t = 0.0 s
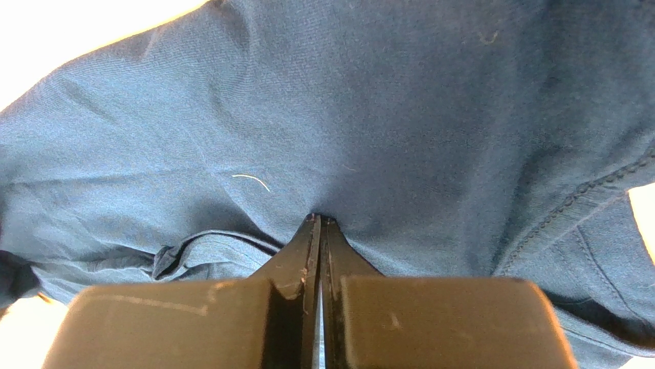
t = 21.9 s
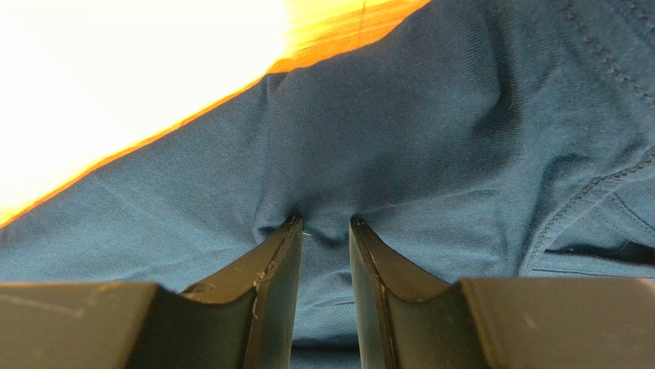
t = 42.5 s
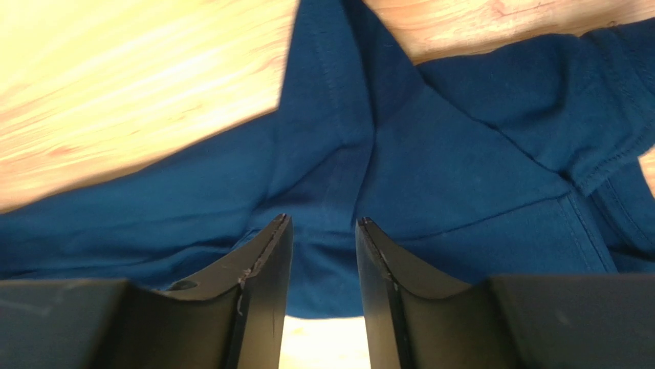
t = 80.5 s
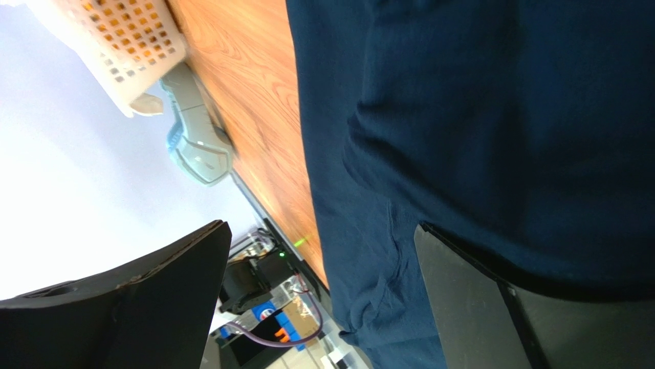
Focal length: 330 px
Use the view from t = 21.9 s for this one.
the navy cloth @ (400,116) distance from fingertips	6.2 cm
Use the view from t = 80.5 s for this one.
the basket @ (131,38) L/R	left
